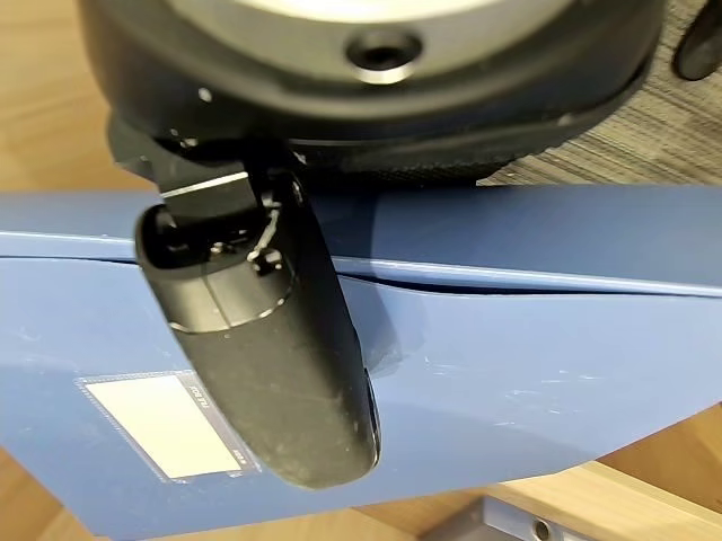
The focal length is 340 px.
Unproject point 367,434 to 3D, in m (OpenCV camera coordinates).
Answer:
(0.002, 0.043, 0.095)

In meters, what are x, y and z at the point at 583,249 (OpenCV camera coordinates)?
(0.065, -0.009, 0.099)

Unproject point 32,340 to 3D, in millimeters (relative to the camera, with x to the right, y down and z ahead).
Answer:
(-109, 20, 113)

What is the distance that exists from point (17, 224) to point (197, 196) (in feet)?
0.244

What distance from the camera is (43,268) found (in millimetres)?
97

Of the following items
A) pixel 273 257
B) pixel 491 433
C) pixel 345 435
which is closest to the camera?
pixel 273 257

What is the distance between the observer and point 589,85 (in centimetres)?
5.7

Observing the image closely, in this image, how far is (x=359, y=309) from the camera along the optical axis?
0.099 m

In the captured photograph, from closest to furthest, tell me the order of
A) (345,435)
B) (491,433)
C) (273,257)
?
(273,257) < (345,435) < (491,433)

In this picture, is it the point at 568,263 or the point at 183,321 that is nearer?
the point at 183,321

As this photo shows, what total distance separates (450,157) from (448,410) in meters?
0.098

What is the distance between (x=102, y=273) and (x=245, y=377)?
5.7 centimetres

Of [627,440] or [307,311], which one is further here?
[627,440]

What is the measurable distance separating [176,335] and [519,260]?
0.286ft

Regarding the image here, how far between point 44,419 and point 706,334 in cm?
24.2

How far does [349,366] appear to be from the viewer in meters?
0.082

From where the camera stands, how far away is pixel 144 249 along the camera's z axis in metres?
0.064

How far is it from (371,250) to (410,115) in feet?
0.147

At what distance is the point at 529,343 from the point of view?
0.345 ft

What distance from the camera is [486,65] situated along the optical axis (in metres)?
0.051

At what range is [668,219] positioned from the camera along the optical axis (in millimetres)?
115

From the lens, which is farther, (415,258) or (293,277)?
(415,258)

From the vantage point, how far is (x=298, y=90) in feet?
0.173
